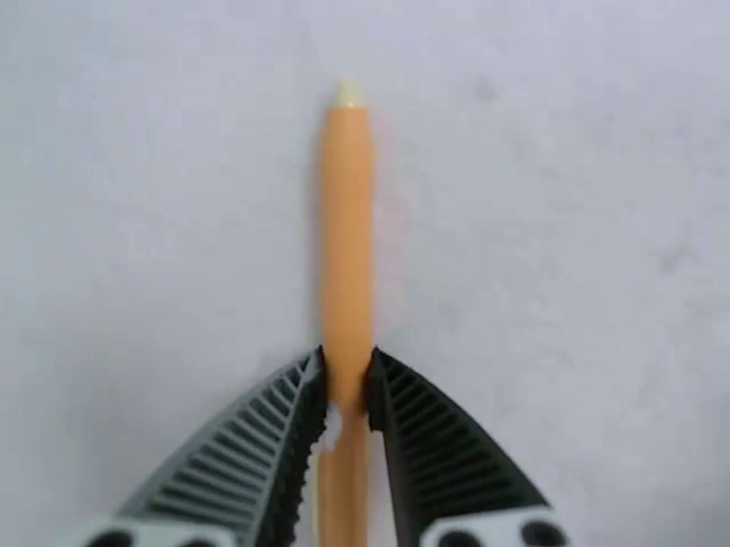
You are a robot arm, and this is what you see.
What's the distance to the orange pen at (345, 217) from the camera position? 12.9 cm
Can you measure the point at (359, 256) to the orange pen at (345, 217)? 1.1 cm
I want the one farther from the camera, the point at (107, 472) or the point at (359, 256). the point at (107, 472)
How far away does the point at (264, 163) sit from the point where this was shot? 13.0 cm
